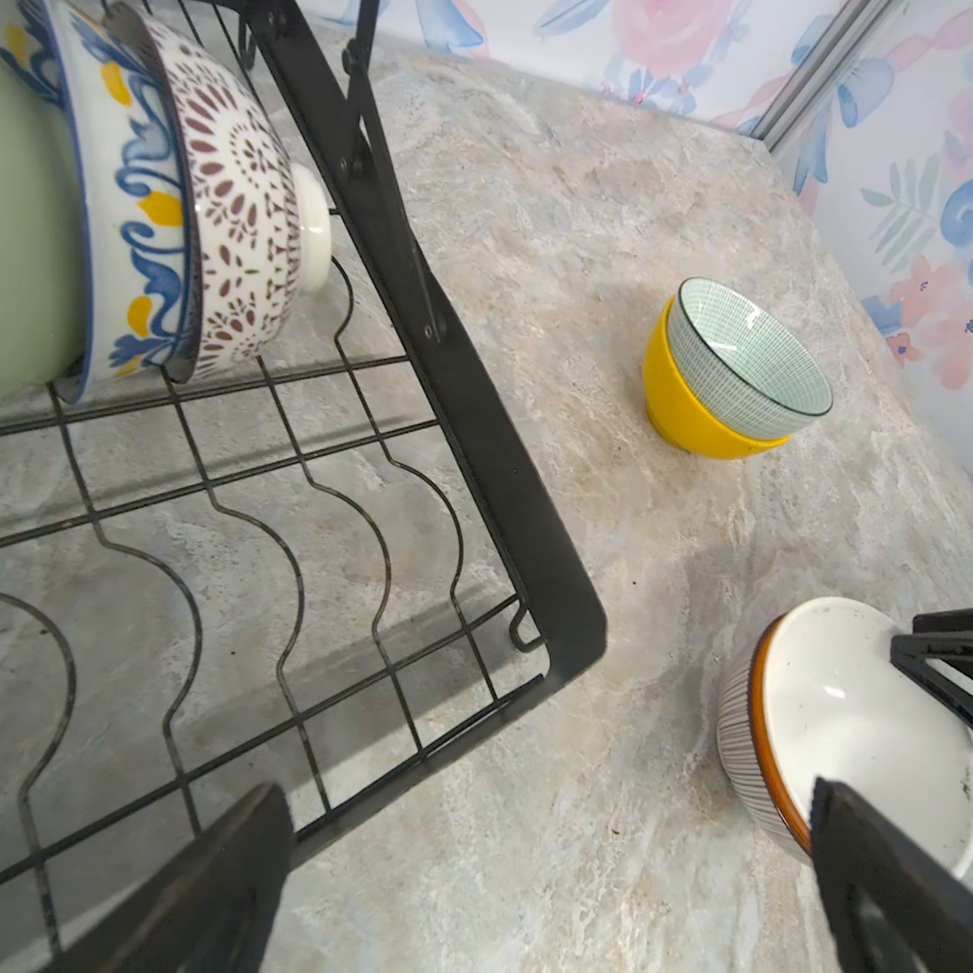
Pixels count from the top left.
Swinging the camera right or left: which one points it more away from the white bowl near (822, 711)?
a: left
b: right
a

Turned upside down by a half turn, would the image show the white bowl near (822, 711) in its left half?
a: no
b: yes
b

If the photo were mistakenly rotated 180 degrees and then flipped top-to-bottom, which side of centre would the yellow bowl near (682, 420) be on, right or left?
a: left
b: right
a

